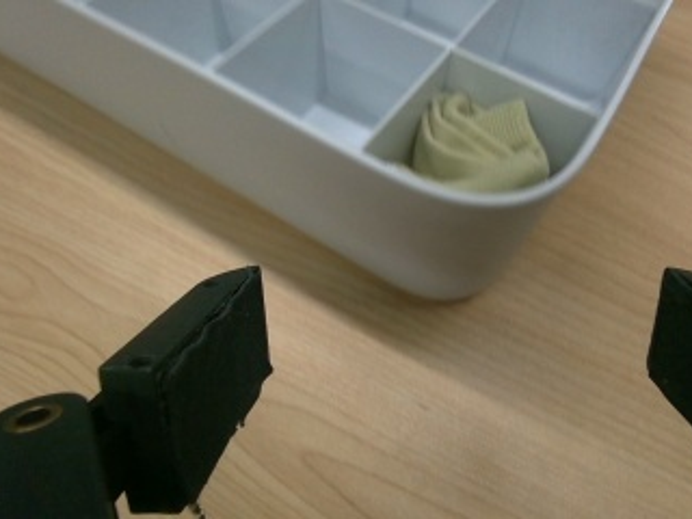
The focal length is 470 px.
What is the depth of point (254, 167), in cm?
16.0
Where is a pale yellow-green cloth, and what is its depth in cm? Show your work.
Location: (478, 152)
Edges: (419, 137), (544, 151)
Size in pixels = √((544 − 419)² + (151 − 137)²) = 126 px
True size ≈ 4.5 cm
Distance from the camera = focal length × true size / size in pixels = 470 × 4.5 / 126 = 16.8 cm
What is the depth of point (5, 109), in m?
0.215
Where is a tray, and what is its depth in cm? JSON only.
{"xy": [277, 89], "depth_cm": 19.4}
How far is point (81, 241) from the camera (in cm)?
18.7
